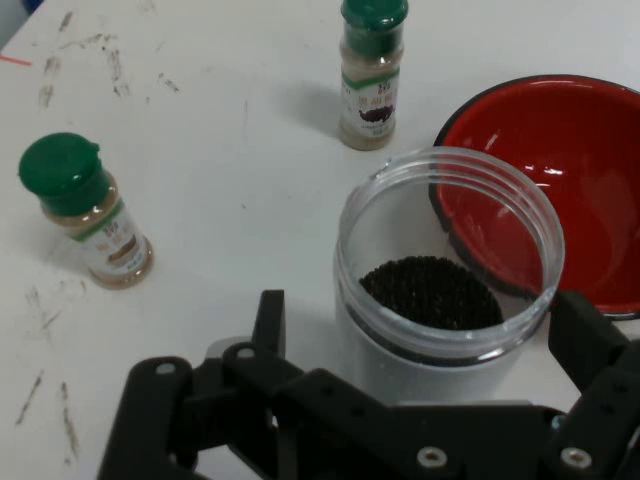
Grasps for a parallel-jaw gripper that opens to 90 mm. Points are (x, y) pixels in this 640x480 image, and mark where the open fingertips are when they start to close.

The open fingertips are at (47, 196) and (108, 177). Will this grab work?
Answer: No

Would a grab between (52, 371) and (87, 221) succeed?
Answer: No

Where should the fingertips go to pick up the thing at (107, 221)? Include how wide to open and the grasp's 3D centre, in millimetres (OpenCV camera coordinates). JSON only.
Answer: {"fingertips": [[24, 228], [136, 169]], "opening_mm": 60, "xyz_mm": [-121, -21, 309]}

